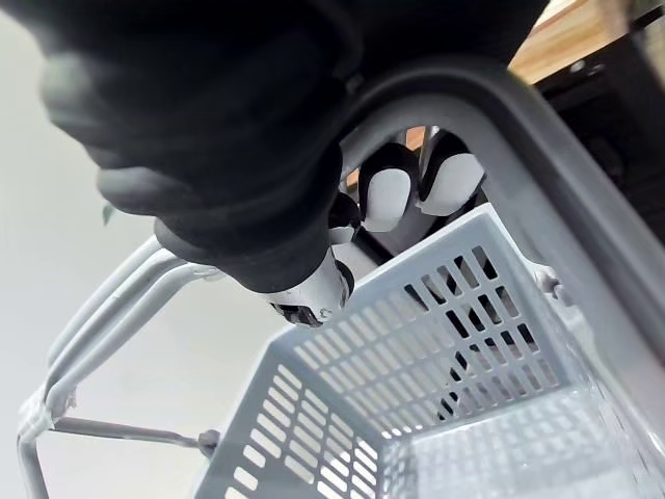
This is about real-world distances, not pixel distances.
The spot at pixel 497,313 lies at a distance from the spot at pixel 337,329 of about 15 cm.
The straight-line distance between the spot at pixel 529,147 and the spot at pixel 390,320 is 25 cm.
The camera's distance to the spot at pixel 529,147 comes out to 5 cm.
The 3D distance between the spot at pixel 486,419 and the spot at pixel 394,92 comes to 34 cm.
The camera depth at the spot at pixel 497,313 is 28 cm.
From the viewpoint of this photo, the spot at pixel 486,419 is 31 cm away.
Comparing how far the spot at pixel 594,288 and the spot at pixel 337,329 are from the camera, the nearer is the spot at pixel 594,288.
